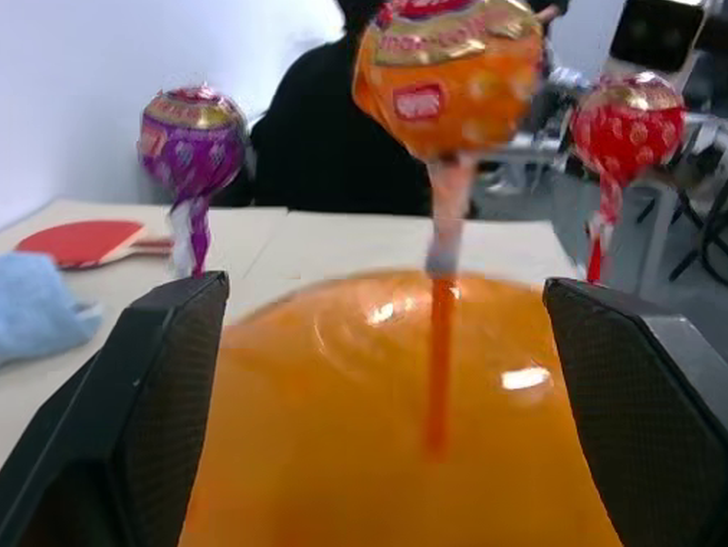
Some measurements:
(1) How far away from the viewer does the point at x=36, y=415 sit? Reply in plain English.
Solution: Somewhere near 62 millimeters.
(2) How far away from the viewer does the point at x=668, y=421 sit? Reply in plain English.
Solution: Somewhere near 68 millimeters.
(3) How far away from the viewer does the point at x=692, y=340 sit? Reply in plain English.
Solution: Somewhere near 72 millimeters.
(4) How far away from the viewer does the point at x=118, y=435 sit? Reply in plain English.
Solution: Somewhere near 60 millimeters.
